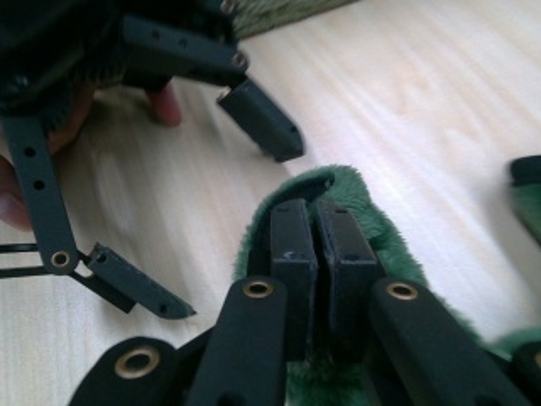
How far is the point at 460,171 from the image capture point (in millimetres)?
169

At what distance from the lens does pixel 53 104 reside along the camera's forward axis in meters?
0.118

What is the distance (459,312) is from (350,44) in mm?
158

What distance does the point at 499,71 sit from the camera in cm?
19.6

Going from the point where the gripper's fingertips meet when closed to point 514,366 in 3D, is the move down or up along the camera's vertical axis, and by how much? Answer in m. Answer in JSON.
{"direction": "down", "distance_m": 0.018}

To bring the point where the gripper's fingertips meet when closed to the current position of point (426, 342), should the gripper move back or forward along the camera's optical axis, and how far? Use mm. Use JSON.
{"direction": "back", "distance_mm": 57}

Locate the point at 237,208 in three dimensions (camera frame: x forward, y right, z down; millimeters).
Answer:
(171, -15, 3)

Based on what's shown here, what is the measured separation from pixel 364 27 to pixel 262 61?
2.61 inches

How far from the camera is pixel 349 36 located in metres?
0.221

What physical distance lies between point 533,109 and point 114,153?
0.216 m

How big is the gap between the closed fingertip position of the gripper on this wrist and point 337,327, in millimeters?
41

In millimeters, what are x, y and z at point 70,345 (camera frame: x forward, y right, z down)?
(148, -81, 58)

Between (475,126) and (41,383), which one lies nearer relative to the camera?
(41,383)

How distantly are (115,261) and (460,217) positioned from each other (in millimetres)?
139

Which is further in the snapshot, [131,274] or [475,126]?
[475,126]

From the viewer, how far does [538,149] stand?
0.561 feet

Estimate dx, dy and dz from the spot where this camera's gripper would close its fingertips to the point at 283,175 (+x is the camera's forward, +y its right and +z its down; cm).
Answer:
(6.5, -0.3, -2.0)

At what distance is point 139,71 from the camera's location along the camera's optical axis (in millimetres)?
158

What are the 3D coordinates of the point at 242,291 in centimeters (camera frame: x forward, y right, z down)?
(6.8, -0.5, 1.6)

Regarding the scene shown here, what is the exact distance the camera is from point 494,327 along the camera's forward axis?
0.137m

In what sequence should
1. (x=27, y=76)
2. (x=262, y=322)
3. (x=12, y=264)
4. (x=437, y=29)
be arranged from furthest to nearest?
(x=437, y=29) > (x=12, y=264) > (x=27, y=76) > (x=262, y=322)

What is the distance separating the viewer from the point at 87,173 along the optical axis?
18.9 centimetres

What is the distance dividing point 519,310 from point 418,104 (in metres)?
0.107

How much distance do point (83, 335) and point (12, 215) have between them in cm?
5.7

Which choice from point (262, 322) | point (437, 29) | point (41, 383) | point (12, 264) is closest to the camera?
point (262, 322)

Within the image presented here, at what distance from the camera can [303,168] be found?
17.8 cm

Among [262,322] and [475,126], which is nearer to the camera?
[262,322]
